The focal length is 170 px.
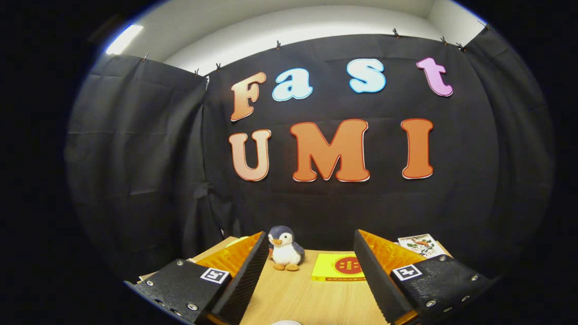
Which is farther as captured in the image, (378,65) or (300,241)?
(300,241)

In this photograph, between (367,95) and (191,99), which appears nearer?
(367,95)

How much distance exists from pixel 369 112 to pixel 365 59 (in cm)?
36.4

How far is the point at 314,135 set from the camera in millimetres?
797

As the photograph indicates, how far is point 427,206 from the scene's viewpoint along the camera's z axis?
571mm

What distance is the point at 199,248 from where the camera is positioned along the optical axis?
3.139 feet

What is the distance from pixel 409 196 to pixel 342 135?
0.452m

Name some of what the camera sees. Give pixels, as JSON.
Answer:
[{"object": "bench", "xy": [304, 297]}, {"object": "ceiling light", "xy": [123, 39]}]

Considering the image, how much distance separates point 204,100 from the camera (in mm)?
1238

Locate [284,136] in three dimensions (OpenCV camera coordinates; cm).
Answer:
(-2.6, -15.5, 87.4)

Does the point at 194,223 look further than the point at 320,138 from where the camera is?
Yes

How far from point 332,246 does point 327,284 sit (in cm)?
36.0

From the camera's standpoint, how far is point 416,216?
1.950ft

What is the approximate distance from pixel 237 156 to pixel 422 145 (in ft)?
3.321

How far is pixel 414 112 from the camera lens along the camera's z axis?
1.944ft

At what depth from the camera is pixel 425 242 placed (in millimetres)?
411

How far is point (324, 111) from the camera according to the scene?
2.547 feet

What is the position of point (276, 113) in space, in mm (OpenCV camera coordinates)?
(-76, -310, 897)
